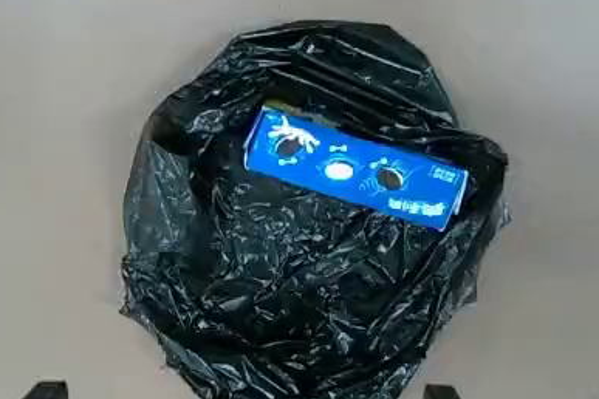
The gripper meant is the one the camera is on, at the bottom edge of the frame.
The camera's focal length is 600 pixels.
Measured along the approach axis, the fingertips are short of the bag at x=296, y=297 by 16 inches.
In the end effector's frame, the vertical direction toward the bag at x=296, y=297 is down.
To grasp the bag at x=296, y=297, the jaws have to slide right.
